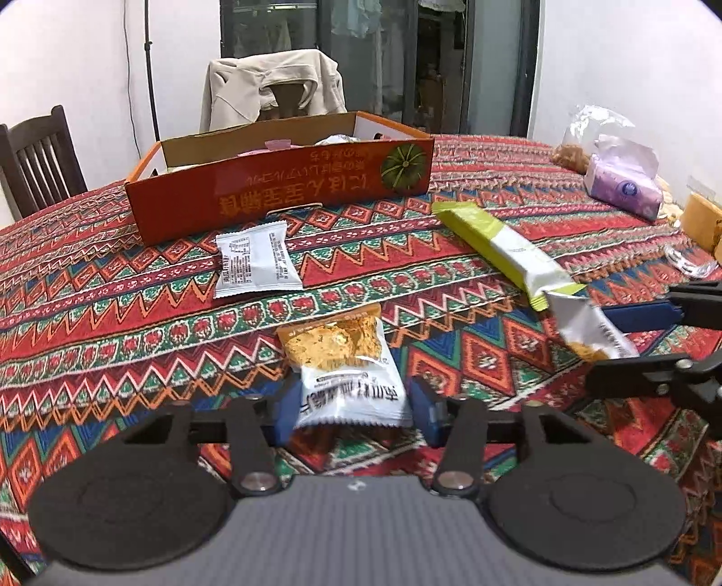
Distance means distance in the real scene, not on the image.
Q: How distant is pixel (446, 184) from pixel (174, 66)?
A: 163.4 cm
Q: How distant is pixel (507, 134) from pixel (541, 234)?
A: 263.9 cm
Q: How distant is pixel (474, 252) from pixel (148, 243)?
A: 30.7 cm
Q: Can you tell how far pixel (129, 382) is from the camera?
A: 16.2 cm
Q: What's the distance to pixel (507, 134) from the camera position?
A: 235.2 cm
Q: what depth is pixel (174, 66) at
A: 118.1 cm
